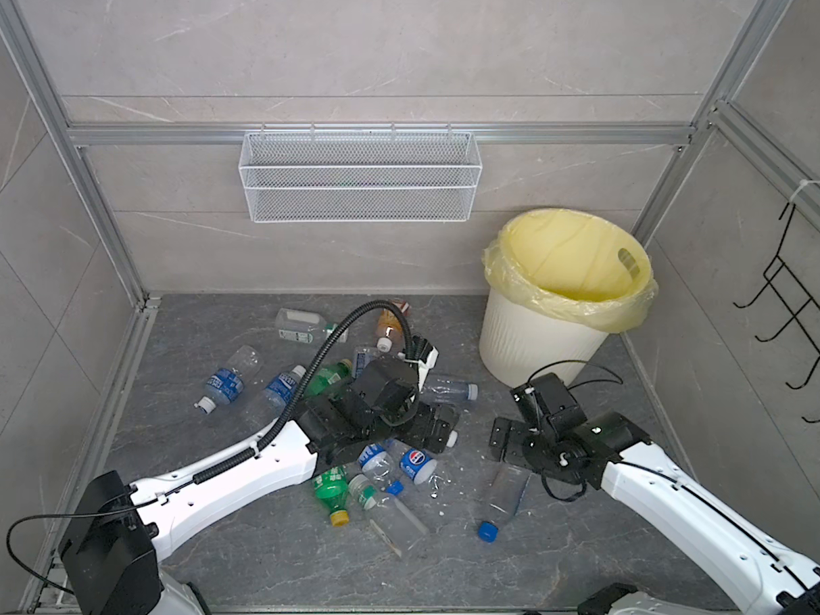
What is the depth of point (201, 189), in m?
1.04
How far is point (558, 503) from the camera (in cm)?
89.7
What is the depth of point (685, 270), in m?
1.00
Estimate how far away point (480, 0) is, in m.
0.78
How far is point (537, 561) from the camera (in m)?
0.83
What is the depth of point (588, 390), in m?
1.06
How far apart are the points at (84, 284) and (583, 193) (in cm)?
106.8
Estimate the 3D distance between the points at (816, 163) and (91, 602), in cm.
108.1
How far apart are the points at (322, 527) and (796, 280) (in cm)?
85.0
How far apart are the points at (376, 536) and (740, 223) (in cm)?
84.4
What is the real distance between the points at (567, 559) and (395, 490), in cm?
31.1
